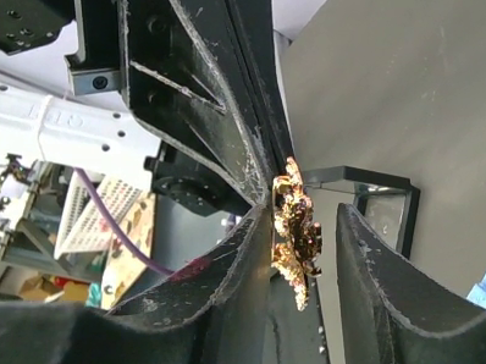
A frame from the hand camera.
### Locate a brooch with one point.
<296, 240>

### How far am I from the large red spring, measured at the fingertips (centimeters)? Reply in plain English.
No large red spring in view, so I can't say.

